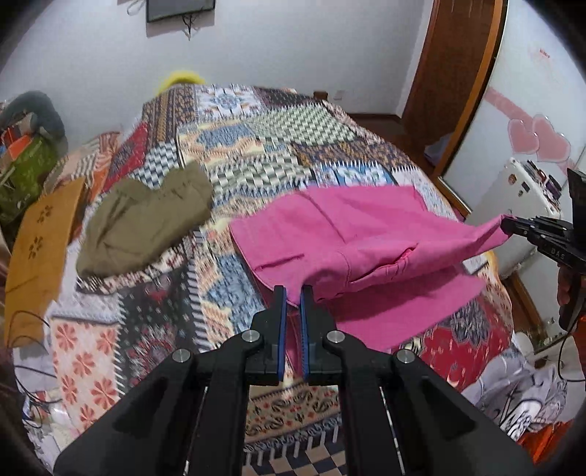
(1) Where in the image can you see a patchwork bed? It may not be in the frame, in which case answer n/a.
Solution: (256, 147)
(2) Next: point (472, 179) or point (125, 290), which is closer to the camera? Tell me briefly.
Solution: Looks like point (125, 290).
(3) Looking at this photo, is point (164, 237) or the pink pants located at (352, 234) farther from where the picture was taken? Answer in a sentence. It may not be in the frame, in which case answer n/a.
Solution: That's point (164, 237).
